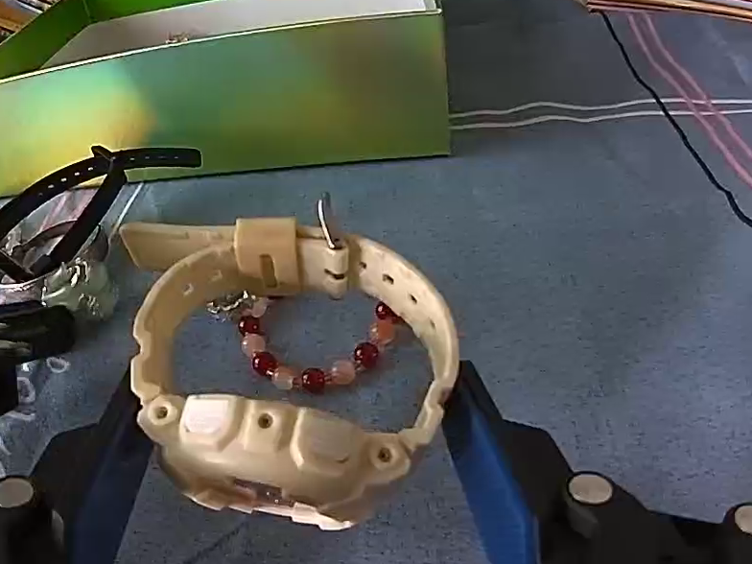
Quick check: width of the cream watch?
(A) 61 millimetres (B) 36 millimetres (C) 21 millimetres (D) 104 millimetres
A
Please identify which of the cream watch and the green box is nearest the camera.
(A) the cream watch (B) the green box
A
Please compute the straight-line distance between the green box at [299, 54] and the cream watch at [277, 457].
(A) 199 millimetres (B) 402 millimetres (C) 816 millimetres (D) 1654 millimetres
A
